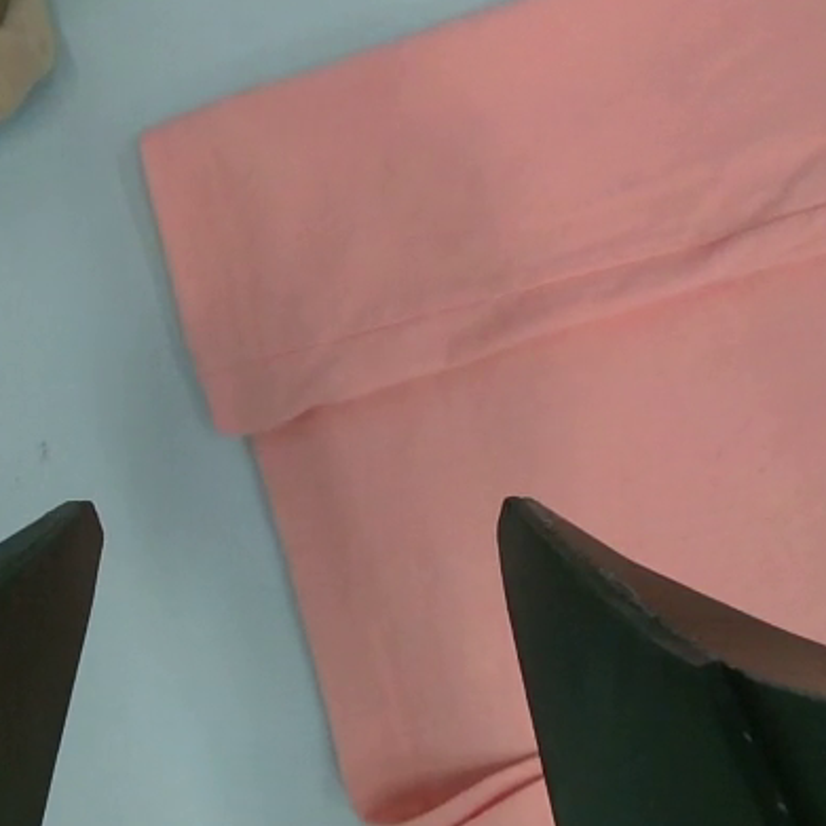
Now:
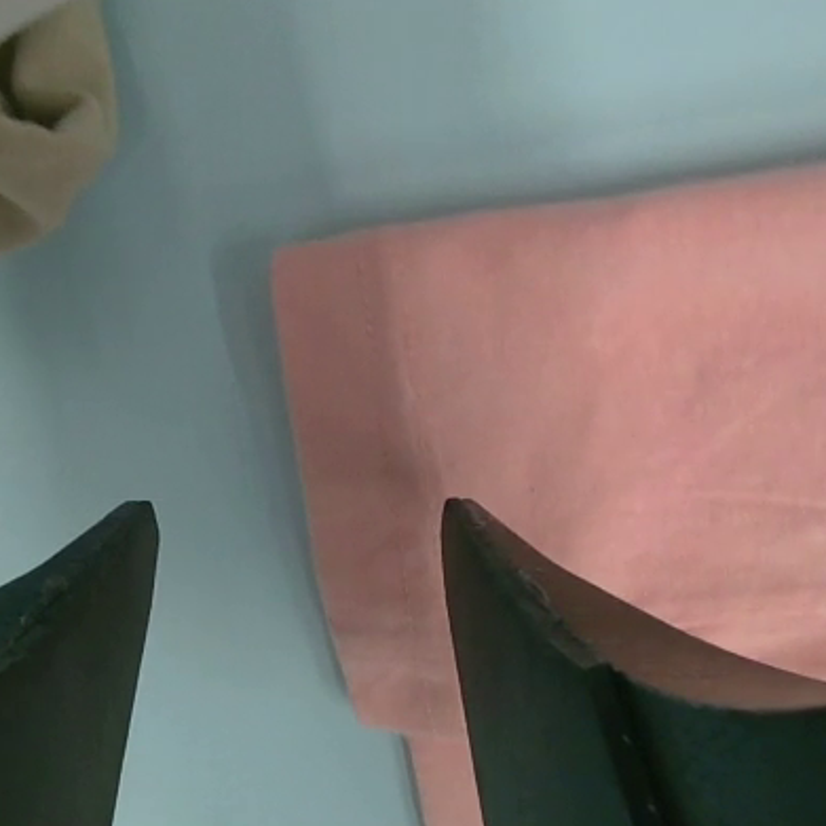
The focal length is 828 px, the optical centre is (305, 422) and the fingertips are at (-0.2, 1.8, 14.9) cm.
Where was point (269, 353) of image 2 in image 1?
[149, 206]
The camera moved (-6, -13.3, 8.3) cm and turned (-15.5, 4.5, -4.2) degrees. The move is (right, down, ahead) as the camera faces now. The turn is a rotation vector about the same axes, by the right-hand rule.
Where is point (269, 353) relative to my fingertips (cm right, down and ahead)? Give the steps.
Match in image 1: (149, 206)
Lens distortion: small
Corrected for the turn = (149, 206) rotated by (15.5, -4.5, 4.2) degrees = (84, -81)
Parallax in y = -81 − 353 = -434 px
Pixels from centre = -81 − 422 = -503 px
Depth = (focal length × move down − pixels from centre × move ahead) ÷ parallax = (828 × (-13.3) − (-503) × 8.3) ÷ (-434) = (-11012.4 − (-4174.9)) ÷ (-434) = -6837.5 ÷ (-434) = 15.8 cm
Right of the camera = (x − centre x) × depth ÷ focal length = (269 − 305) × 15.8 ÷ 828 = -0.7 cm
Down from the camera = (y − centre y) × depth ÷ focal length = (353 − 422) × 15.8 ÷ 828 = -1.3 cm
From the fingertips = (right, down, depth) − fingertips = (-0.7, -1.3, 15.8) − (-0.2, 1.8, 14.9) = (-0.5, -3.1, 0.9) cm
Between the fingers? no
